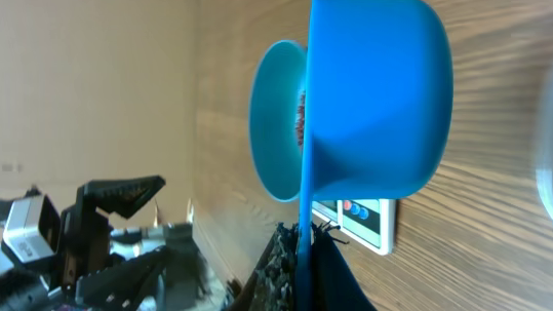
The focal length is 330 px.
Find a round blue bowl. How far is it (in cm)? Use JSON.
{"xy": [278, 86], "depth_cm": 41.8}
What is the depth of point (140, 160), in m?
1.023
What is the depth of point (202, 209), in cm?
96.8
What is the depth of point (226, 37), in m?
0.818
